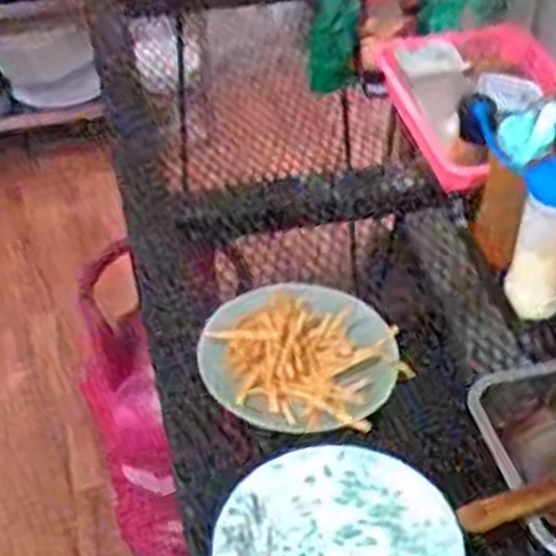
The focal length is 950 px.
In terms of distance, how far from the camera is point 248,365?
3.284 feet

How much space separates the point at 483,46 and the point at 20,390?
106.2 centimetres

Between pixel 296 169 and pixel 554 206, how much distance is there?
0.419 metres

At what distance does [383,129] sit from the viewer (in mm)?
1420

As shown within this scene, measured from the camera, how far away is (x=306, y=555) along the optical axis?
0.844m

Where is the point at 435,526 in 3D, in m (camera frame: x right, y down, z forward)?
(0.143, 0.225, 0.844)

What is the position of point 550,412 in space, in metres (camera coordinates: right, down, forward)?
(0.276, 0.137, 0.946)

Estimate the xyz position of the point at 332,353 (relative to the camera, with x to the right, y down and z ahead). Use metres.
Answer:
(0.058, 0.080, 1.001)

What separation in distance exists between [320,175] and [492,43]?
314mm

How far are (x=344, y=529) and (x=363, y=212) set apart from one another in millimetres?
510

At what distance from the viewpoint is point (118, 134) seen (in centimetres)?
243.8

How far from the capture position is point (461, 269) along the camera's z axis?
1.167 m

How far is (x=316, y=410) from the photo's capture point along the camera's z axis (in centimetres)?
95.1

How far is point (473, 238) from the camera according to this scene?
1.177 m

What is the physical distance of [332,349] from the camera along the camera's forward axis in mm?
1005

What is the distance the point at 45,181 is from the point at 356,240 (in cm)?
146.9

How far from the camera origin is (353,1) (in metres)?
1.378

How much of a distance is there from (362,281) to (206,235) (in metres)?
0.302
